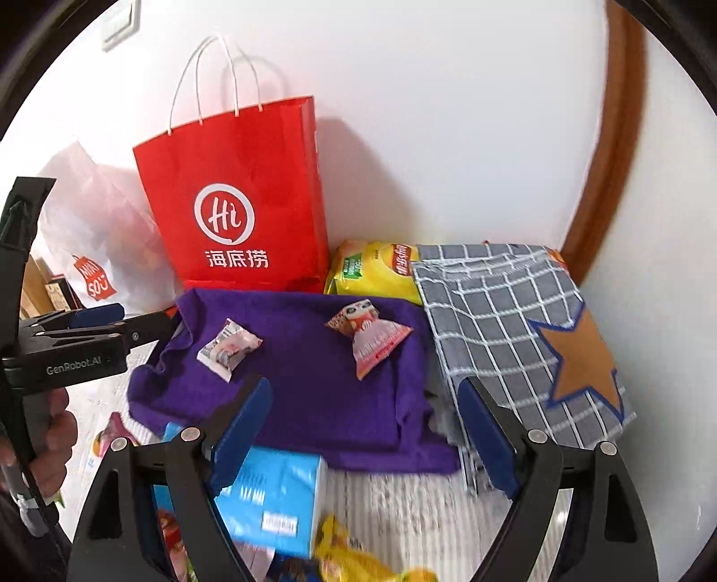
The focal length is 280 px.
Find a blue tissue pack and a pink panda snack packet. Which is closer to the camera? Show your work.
Blue tissue pack: at (272, 504), depth ≈ 15.8 cm
Pink panda snack packet: at (377, 336), depth ≈ 30.0 cm
Depths: 15.8 < 30.0
Closer to the camera: blue tissue pack
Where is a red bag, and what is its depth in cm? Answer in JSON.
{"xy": [232, 185], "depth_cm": 25.9}
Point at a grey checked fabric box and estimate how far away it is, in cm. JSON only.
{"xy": [481, 293], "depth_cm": 36.3}
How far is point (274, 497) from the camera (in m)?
0.163
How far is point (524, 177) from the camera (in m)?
0.360
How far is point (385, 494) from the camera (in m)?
0.216
